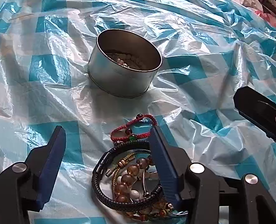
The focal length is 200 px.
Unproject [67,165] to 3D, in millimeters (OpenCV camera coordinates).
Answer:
(-66, 54, 176)

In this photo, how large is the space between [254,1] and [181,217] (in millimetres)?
1282

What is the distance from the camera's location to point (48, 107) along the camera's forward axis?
0.20 m

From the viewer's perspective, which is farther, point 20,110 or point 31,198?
point 20,110

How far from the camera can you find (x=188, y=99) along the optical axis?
30.1 centimetres

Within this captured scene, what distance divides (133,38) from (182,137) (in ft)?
0.57

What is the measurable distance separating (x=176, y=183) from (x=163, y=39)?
32.0 cm

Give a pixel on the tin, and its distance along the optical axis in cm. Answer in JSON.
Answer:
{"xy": [125, 71], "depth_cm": 23.3}

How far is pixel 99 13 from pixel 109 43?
0.12 meters

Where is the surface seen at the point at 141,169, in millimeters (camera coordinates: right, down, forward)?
(5, 57, 186)

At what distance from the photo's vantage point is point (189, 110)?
0.28 m

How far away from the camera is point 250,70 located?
0.41 m

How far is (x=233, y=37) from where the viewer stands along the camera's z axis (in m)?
0.48

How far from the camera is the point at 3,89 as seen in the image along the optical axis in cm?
19.0

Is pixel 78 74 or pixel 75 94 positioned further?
pixel 78 74

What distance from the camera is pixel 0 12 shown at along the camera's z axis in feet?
0.93

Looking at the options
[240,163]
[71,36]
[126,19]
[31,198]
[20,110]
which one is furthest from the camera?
[126,19]

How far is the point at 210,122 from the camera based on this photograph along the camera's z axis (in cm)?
28.7
